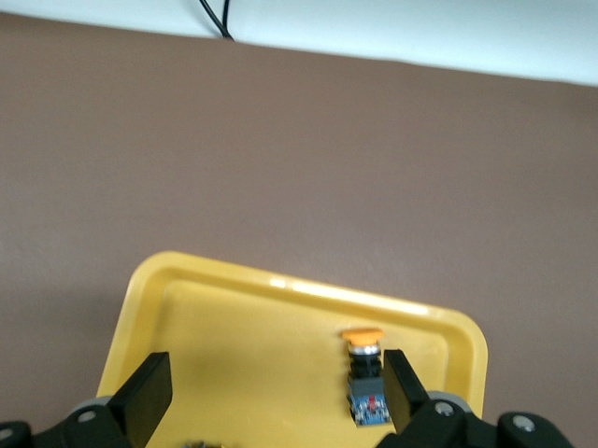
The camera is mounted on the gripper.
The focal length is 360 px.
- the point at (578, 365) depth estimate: 35.2 cm.
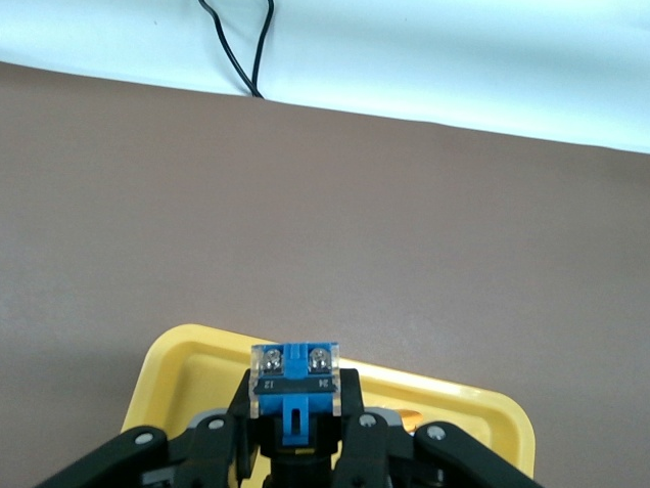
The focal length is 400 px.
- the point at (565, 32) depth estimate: 46.1 cm.
